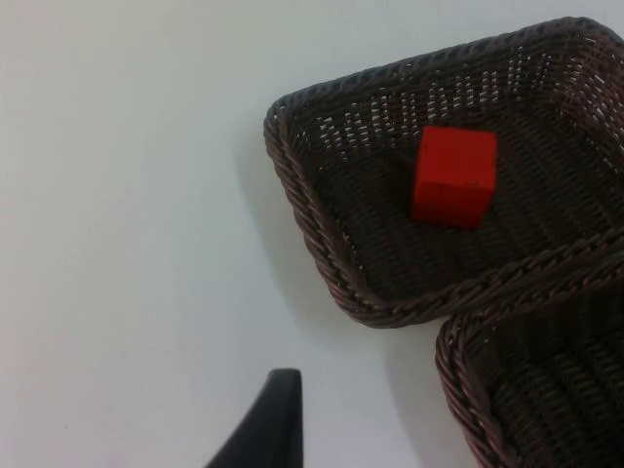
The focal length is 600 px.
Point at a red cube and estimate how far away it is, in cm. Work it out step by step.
Pixel: (455, 168)
Edges: (450, 225), (460, 129)
Size in the image = √((460 - 450)² + (225 - 129)²) = 97 px
True size ≈ 6.8 cm
Distance = focal length × true size / size in the image = 600 × 6.8 / 97 = 42.1 cm
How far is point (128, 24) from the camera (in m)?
0.559
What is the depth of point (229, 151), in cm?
48.8
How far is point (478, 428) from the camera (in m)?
0.323
